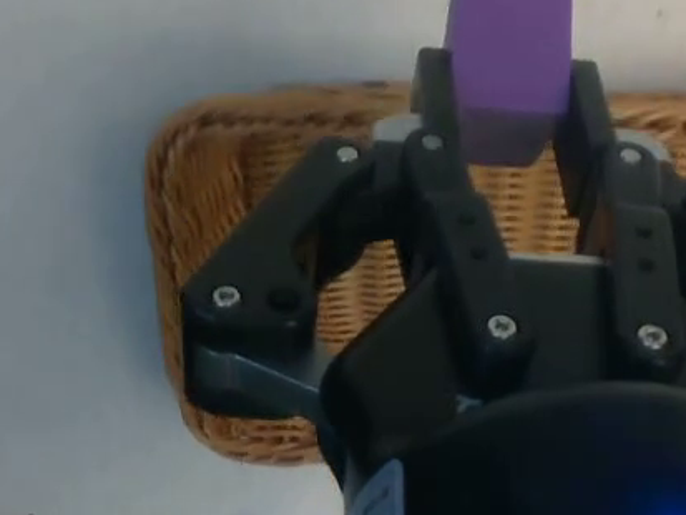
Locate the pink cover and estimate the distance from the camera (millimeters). Not in view.
Is there a purple block in view? (yes/no) Yes.
How far from the spot at column 156, row 361 is the spot at column 73, row 171, in millimeters? 114 millimeters.
